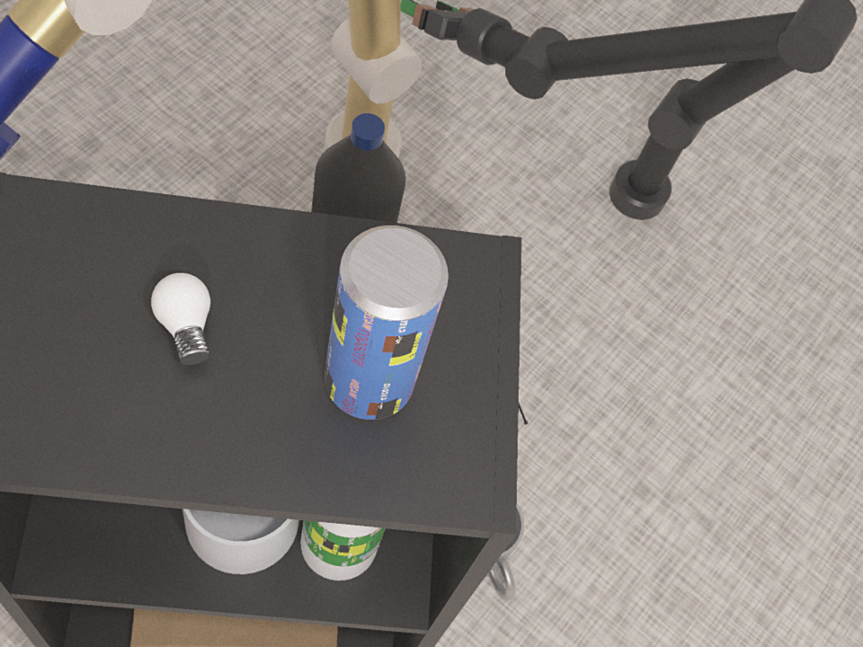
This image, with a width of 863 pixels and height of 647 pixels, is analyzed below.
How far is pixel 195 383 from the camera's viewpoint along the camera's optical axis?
648 mm

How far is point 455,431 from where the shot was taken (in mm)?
658

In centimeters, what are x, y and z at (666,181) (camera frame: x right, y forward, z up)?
(28.9, 138.7, 17.4)

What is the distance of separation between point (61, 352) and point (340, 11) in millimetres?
944

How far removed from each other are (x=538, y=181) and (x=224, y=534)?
2.286ft

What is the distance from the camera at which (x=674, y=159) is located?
1.310 metres

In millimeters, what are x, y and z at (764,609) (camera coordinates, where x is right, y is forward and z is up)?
(352, 1191, -302)

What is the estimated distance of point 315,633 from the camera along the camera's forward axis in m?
1.073

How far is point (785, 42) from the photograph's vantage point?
1.078 meters

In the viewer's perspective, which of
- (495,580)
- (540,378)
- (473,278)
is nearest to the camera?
(473,278)

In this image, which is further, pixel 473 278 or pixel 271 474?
pixel 473 278

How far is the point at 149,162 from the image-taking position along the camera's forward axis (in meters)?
1.333

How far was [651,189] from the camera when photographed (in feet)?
4.461

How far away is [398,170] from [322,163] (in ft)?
0.239

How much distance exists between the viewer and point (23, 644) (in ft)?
3.506

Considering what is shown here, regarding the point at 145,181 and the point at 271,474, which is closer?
the point at 271,474

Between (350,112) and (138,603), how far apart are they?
0.646 m
